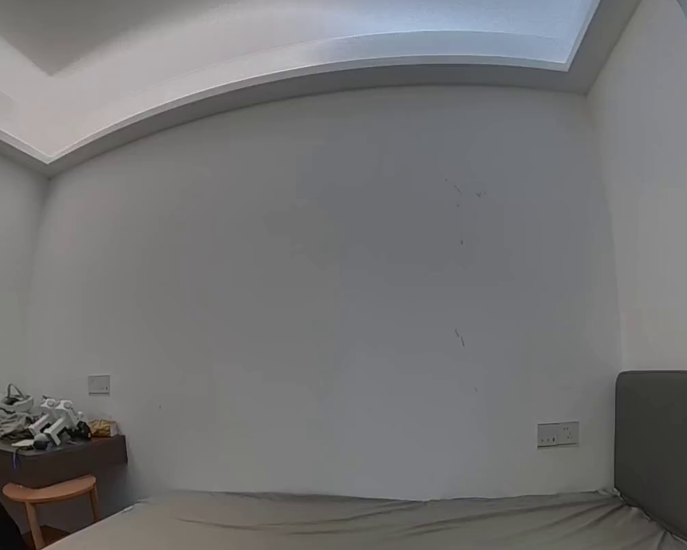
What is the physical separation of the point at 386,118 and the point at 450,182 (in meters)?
0.45

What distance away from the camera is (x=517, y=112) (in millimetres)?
1539

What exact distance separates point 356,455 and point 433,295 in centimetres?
70.7

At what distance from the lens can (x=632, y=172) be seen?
4.080 feet

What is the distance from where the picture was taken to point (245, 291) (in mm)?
1766

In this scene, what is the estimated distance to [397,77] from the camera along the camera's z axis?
1674 mm

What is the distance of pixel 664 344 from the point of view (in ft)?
3.31

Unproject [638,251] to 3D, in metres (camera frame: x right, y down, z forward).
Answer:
(1.108, -0.157, 1.217)

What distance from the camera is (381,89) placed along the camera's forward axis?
1785mm

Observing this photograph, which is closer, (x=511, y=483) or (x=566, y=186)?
(x=511, y=483)

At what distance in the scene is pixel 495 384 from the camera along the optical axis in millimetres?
1321

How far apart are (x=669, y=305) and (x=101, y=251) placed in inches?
112.82

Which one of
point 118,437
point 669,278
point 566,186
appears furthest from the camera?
point 118,437

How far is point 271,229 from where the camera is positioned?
5.882 feet

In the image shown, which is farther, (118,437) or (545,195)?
(118,437)

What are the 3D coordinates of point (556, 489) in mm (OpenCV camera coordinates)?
(790, 788, 1145)

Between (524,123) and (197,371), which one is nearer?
(524,123)

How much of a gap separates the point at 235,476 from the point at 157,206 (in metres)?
1.50

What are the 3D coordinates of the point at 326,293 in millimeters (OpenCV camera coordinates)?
(-70, 73, 1628)

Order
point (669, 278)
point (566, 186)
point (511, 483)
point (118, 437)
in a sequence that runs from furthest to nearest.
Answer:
point (118, 437)
point (566, 186)
point (511, 483)
point (669, 278)

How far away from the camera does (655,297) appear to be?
1.09 m

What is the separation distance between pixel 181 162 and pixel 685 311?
2438 millimetres

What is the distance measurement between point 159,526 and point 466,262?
1.51 m
